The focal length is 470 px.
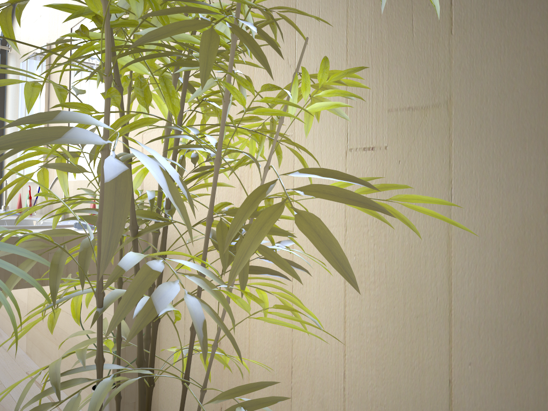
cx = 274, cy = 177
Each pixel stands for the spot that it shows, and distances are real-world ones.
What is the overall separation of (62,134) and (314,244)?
9.5 inches

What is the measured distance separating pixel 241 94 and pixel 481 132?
0.52m

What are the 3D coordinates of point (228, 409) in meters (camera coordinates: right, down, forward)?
(-0.06, 0.31, 0.63)

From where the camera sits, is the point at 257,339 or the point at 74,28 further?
the point at 74,28

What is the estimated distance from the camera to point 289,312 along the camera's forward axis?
1.26 meters

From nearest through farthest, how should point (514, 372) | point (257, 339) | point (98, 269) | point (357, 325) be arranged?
point (98, 269) → point (514, 372) → point (357, 325) → point (257, 339)

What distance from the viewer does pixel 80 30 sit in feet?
1.95

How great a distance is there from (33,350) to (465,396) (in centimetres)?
243

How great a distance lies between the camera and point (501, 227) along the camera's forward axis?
85 centimetres

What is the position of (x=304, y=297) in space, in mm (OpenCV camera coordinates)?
(78, 309, 1218)

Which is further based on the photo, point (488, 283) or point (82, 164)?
point (82, 164)

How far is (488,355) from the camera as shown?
33.8 inches

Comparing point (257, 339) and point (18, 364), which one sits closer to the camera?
point (257, 339)

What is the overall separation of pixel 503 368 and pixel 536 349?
7 cm

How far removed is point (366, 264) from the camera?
1.07 meters

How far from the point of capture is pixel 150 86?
1.91 m

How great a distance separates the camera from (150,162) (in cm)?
42

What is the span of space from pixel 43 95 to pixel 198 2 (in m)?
2.84

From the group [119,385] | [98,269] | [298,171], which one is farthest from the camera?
[119,385]

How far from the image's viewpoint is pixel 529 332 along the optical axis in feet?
2.65

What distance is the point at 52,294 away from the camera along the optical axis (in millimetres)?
587

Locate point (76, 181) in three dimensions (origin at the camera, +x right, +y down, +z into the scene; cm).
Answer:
(-105, 2, 253)

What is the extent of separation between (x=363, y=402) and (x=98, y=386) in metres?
0.68
